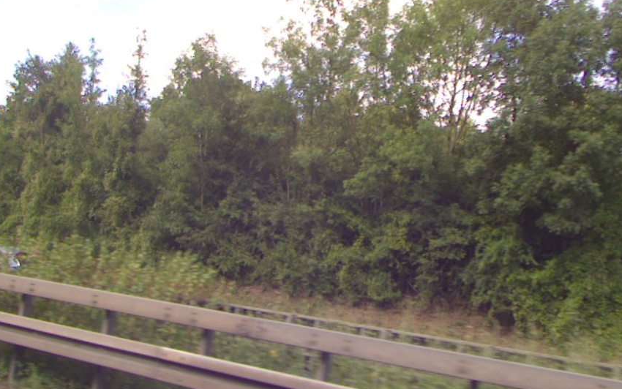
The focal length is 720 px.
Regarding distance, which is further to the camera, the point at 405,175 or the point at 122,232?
the point at 122,232

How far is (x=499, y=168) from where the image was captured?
90.5 ft

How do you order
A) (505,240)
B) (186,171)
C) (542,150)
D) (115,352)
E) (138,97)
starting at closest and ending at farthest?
(115,352), (542,150), (505,240), (186,171), (138,97)

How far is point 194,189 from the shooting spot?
33.5m

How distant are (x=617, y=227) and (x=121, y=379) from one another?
2027 centimetres

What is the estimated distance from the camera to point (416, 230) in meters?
27.4

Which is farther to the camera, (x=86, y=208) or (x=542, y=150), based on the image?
(x=86, y=208)

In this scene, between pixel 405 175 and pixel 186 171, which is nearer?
pixel 405 175

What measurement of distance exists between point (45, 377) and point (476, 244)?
2040cm

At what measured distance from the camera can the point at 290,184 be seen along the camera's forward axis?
102 ft

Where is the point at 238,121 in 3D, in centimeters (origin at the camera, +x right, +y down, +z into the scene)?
(-345, -331, 3476)

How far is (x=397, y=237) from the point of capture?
27.5 metres

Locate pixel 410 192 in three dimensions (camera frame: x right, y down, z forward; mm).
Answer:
(4062, -46, 29769)

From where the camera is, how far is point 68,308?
8531mm

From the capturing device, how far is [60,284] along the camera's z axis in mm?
8813

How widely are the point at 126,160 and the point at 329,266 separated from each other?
11.6 meters

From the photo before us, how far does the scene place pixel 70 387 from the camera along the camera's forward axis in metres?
8.11

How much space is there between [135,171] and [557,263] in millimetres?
20851

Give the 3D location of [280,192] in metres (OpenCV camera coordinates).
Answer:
(-1.32, -0.06, 31.34)

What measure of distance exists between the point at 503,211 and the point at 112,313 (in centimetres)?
2023

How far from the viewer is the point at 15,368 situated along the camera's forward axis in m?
8.13

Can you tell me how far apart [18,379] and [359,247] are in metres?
21.5

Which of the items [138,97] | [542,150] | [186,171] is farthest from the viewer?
[138,97]
